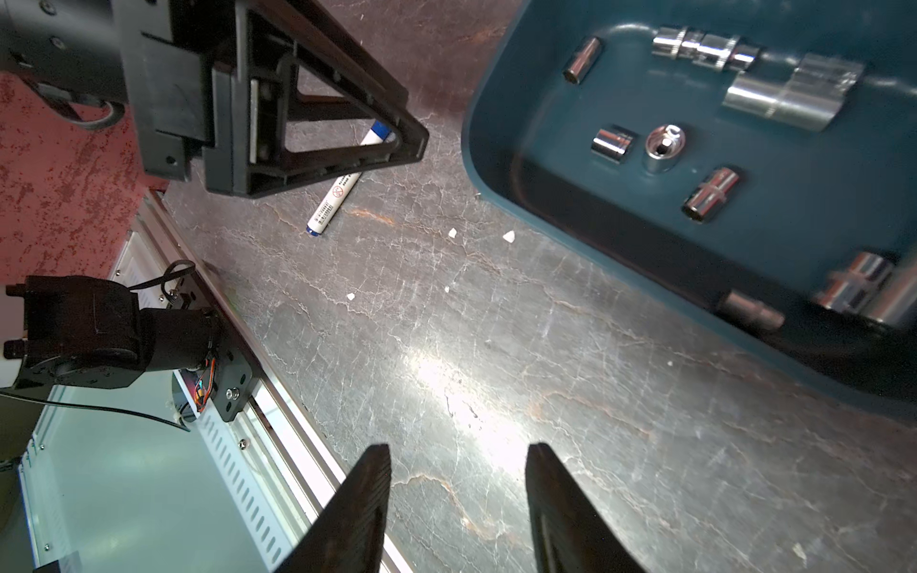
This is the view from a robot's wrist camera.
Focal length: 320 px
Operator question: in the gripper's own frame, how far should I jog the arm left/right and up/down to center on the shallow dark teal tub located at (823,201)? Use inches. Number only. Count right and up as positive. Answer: (+8, +2)
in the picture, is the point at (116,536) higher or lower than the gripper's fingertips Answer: lower
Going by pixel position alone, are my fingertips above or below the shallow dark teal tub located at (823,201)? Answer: below
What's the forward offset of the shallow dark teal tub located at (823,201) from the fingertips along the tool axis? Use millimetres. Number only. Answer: 109
